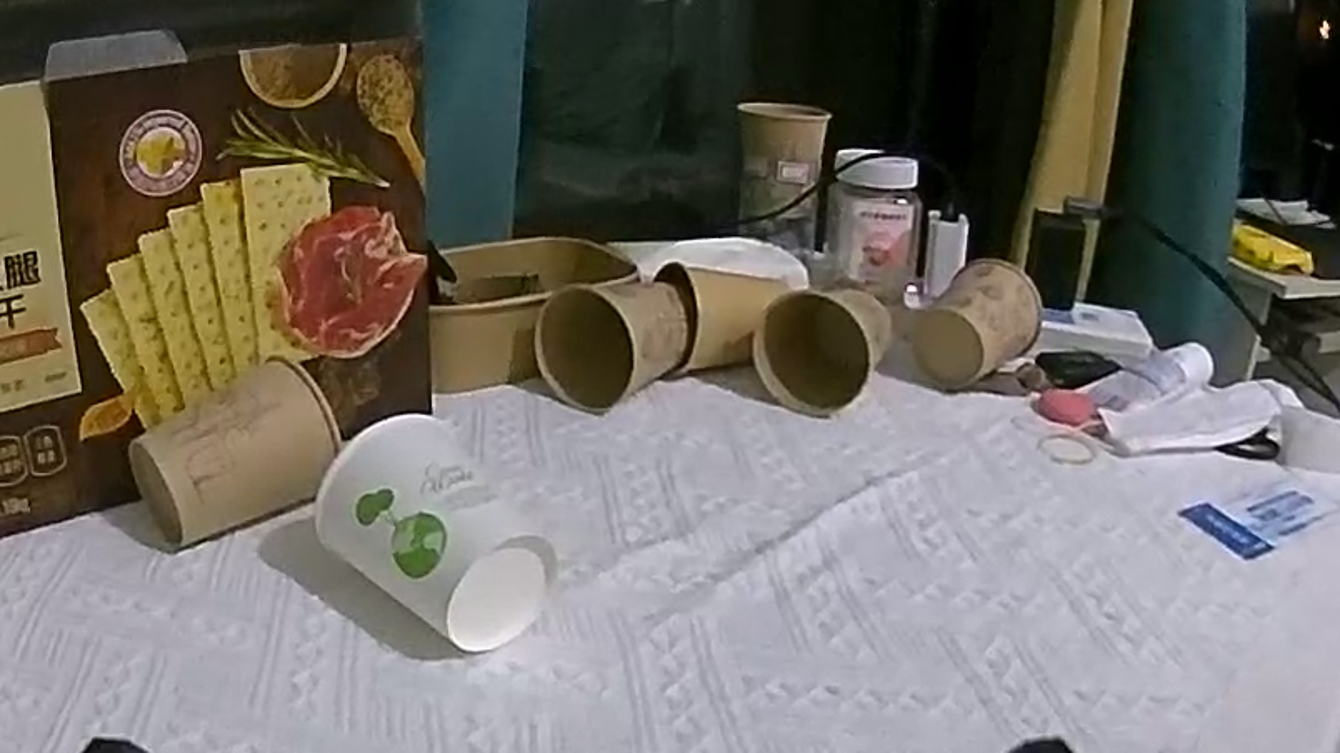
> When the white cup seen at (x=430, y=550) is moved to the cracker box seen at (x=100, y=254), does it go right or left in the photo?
left
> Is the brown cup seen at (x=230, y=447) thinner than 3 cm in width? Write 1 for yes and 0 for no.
0
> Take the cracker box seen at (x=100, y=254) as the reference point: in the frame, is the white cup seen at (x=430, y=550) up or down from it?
down
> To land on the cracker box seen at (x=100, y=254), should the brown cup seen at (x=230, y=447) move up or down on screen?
up
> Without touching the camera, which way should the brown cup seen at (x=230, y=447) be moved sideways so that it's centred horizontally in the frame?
right
